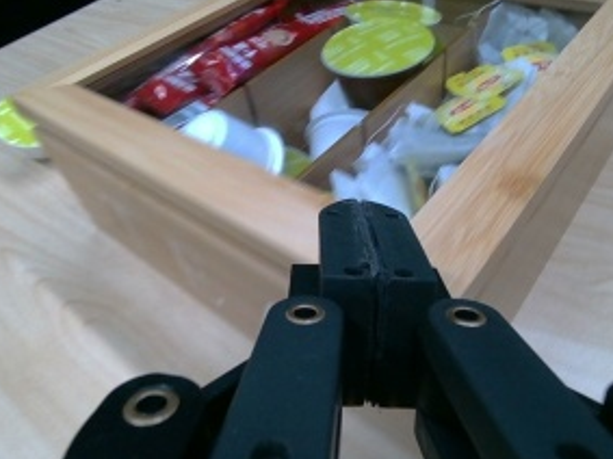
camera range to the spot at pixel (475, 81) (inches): 9
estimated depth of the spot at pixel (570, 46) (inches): 7
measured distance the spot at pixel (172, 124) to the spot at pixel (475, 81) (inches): 6
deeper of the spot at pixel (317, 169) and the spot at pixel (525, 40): spot at pixel (525, 40)
